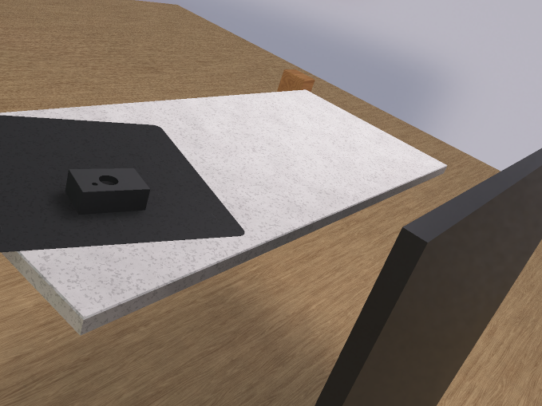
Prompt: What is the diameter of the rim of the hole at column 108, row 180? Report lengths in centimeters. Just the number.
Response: 3.0

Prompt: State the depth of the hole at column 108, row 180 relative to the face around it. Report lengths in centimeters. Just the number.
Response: 1.1

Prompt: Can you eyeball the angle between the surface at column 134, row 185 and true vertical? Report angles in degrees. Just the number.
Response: 89

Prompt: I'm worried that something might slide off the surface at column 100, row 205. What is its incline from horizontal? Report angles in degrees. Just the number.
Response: 90

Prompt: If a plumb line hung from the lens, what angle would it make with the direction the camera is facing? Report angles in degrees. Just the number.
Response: 63

